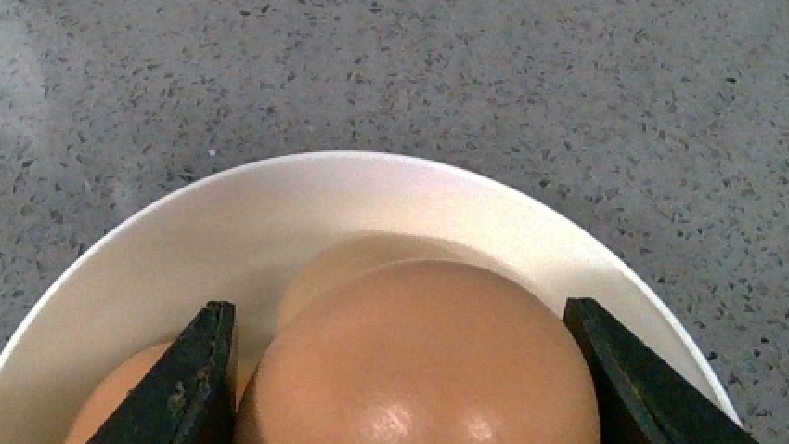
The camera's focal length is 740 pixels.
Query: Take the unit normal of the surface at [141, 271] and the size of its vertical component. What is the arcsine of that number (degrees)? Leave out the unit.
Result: 26
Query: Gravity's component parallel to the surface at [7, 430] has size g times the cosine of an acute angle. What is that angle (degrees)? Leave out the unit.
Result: 32
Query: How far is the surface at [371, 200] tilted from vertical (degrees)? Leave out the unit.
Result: 40
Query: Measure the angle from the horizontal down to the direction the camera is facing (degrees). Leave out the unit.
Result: 57
